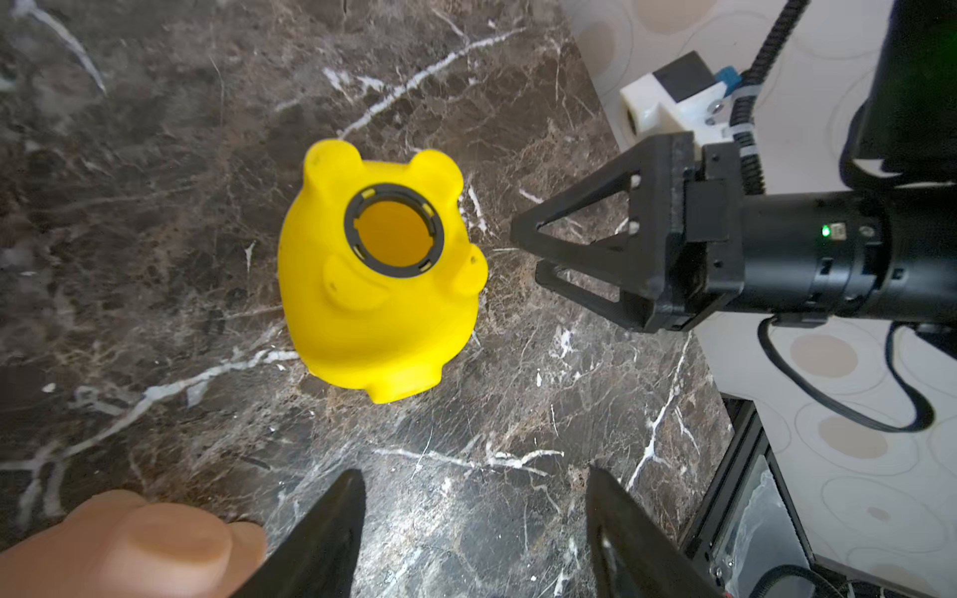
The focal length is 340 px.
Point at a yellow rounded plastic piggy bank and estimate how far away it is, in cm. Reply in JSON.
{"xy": [372, 320], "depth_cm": 14.3}
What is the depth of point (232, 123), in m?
0.209
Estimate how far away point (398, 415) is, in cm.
23.7
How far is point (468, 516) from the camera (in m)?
0.253
